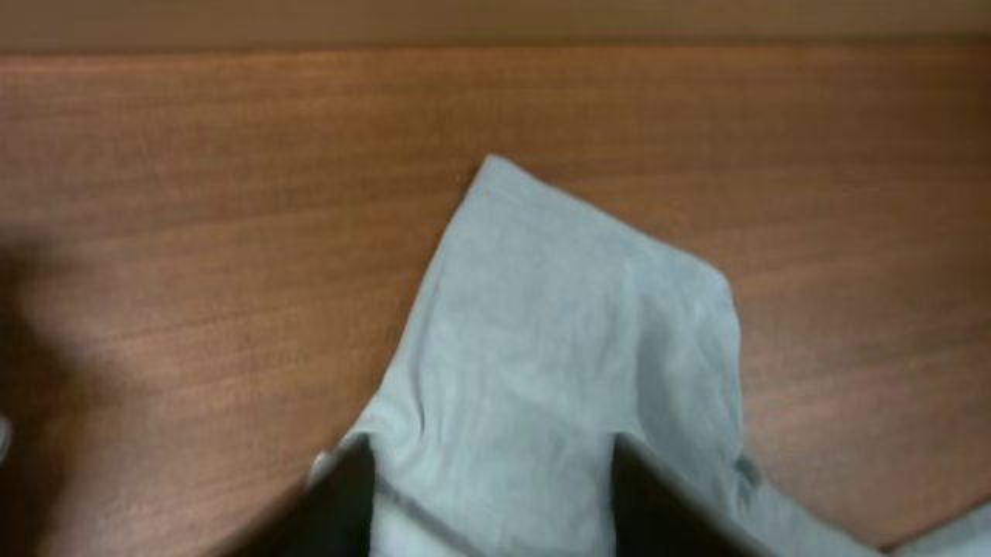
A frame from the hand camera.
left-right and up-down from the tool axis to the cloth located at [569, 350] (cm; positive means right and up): [+3.7, -6.9]
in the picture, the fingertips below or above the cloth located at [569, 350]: below
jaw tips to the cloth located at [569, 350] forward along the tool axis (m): 0.138
